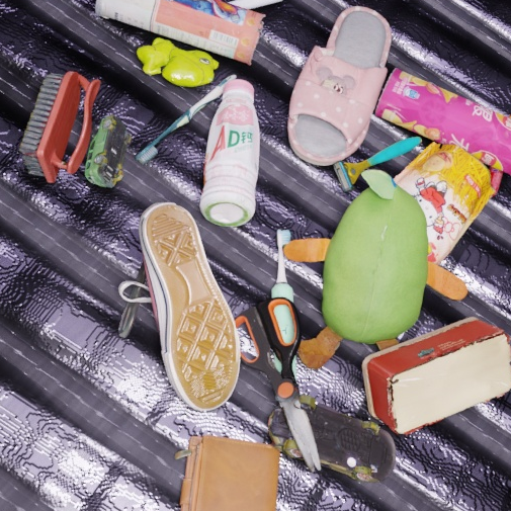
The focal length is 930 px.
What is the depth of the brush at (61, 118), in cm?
114.0
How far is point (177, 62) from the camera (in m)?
1.208
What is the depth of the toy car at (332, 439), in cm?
106.4
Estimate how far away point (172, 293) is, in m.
1.024
